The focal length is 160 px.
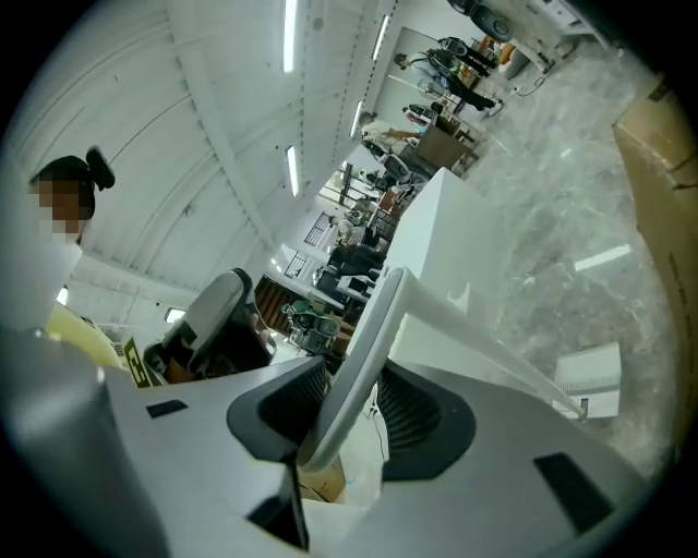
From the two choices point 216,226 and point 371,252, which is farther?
point 216,226

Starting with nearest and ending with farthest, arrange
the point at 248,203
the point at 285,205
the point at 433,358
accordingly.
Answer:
the point at 433,358 < the point at 248,203 < the point at 285,205

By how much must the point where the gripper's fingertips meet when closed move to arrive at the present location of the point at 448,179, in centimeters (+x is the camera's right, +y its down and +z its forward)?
(67.9, -72.2, 81.5)

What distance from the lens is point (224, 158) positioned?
1.46m

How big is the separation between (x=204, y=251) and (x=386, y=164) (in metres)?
3.01

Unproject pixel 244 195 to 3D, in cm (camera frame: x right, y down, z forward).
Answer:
(-161.4, -126.8, 213.9)

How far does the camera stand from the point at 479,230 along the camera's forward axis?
0.84m

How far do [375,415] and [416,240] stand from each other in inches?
60.46

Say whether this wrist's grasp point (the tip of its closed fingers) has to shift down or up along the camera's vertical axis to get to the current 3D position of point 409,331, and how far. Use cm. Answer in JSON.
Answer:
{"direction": "down", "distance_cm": 16.0}

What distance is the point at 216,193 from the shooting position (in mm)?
1757

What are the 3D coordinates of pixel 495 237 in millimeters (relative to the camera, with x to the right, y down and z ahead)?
(960, -268, 859)

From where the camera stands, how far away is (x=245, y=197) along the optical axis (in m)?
2.19

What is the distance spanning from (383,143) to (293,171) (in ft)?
5.76

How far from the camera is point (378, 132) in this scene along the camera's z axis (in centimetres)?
183.7

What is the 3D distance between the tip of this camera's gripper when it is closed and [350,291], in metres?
3.46

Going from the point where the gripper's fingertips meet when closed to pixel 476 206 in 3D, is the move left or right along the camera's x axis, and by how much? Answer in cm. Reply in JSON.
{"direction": "right", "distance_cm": 86.1}

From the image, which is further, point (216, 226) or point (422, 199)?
point (216, 226)

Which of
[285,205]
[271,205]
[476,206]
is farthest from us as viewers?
[285,205]

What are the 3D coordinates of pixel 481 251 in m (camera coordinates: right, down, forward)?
(0.756, -0.152, 0.793)

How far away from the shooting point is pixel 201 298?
109 mm

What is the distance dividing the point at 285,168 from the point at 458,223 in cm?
344.9

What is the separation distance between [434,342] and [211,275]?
10.826ft

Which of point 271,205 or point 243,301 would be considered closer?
point 243,301

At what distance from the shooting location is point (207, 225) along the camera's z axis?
1.88 m

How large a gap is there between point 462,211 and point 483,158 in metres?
1.42

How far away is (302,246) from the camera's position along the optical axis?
4.11 m

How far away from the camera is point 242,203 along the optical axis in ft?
7.58
